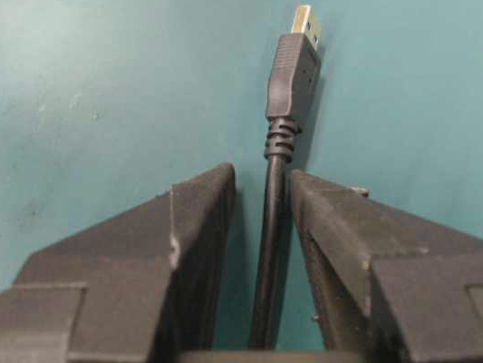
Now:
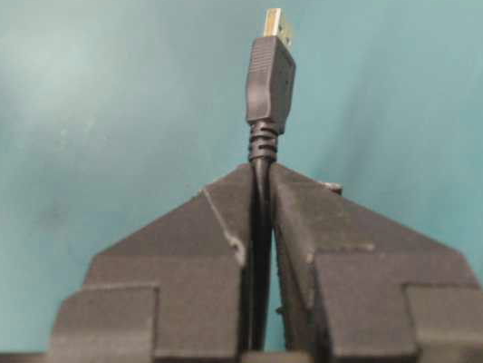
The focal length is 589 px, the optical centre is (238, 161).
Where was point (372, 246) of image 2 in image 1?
on the gripper
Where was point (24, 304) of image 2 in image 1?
hidden
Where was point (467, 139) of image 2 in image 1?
out of view
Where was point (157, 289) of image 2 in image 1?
on the gripper
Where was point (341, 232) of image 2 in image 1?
on the gripper
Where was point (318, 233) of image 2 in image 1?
on the gripper
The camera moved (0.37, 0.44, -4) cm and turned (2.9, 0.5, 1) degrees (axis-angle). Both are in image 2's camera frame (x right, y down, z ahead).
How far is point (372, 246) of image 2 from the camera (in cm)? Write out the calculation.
Match in image 1: it moves with the camera, so can't triangulate
Depth by eye ≈ 8.4 cm
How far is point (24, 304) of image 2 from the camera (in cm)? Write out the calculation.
Match in image 1: hidden, so can't triangulate
Depth by eye ≈ 19.1 cm
